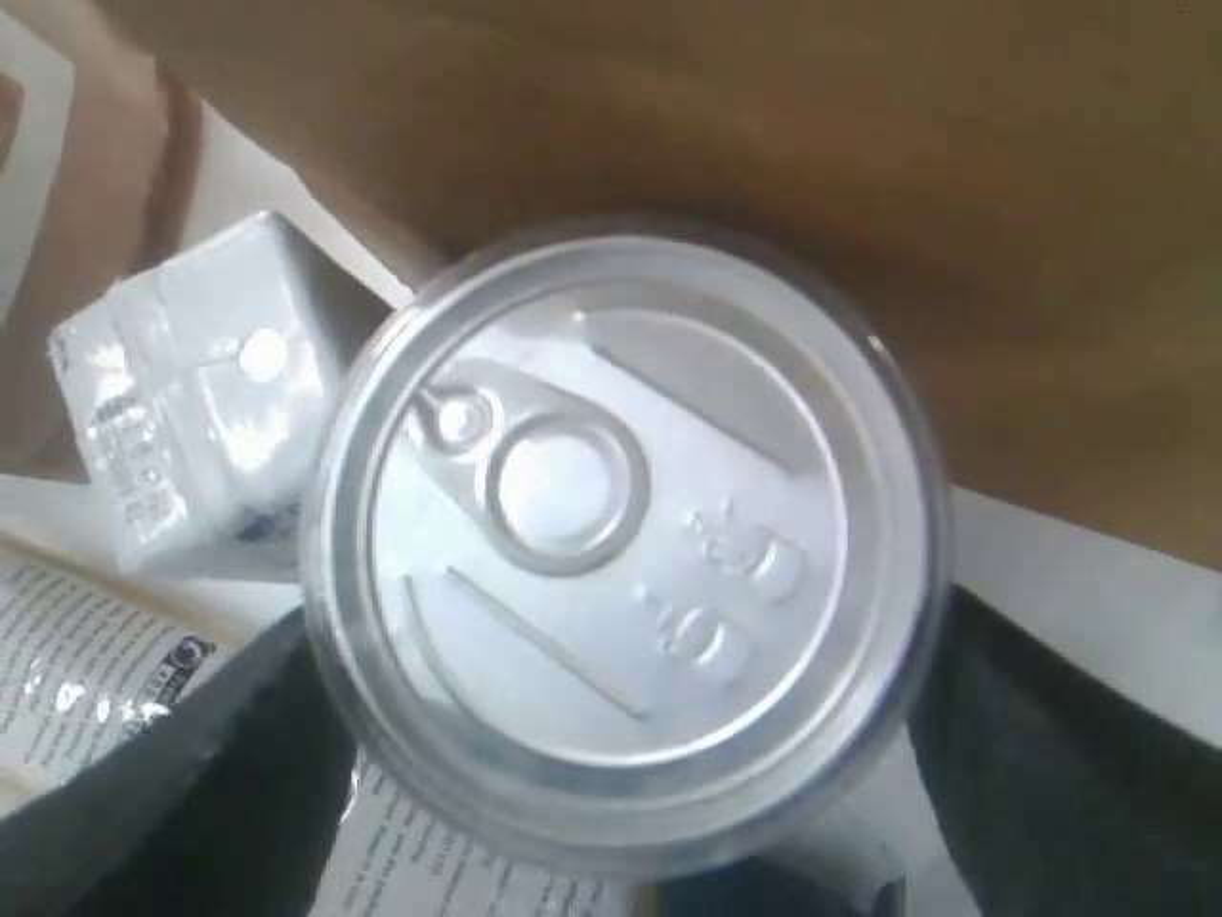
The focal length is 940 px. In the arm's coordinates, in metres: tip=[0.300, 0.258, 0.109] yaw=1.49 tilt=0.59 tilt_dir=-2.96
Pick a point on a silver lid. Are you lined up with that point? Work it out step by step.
Silver lid: at (625, 539)
Spot straight below the gripper: (621, 683)
Error right in the image ~ 0.003 m
Error up in the image ~ 0.016 m
Image right, in the arm's axes = (cos(yaw), sin(yaw)) = (cos(1.49), sin(1.49)) = (0.081, 0.997)
Image up, in the arm's axes = (-sin(yaw), cos(yaw)) = (-0.997, 0.081)
Move = error right * image right + error up * image up = 0.003 * (0.081, 0.997) + 0.016 * (-0.997, 0.081) = (-0.016, 0.004) m
Target = tip + move = (0.300, 0.258) + (-0.016, 0.004) = (0.284, 0.262) m
Distance to move = sqrt((-0.016)**2 + 0.004**2) = 0.016 m
Lined up (within 0.02 m)? 0.016 < 0.02, so yes
